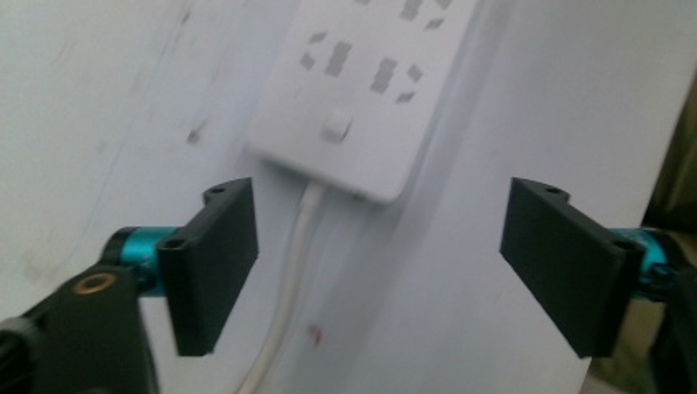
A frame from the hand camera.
Does the camera see point [528, 238] from a shorter distance than point [354, 197]?

yes

How far off is point [558, 168] from whoever took this picture (mm)? Use a full sentence.

Seen from the camera, point [558, 168] lies at a depth of 203 mm.

Using depth, how far is point [51, 186] from point [528, 238] (mm)? Use a full sentence.

The distance separating point [51, 186] and point [528, 238] is roughly 261 mm.

